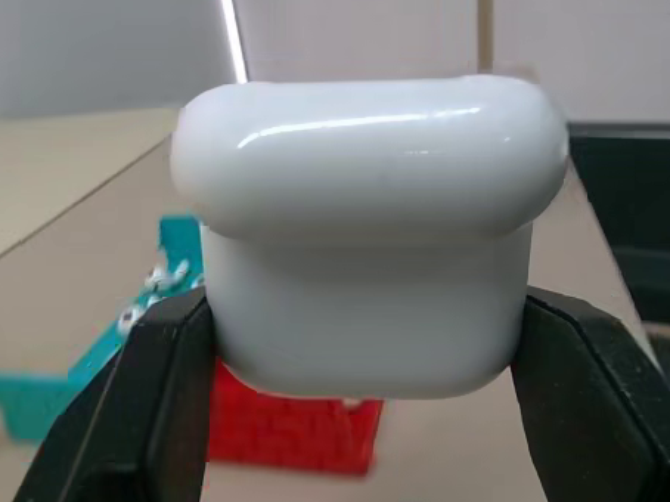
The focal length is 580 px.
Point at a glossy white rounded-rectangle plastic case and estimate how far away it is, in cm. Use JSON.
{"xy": [371, 235], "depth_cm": 7.4}
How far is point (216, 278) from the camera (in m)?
0.087
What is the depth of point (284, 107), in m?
0.071
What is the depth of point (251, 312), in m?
0.087
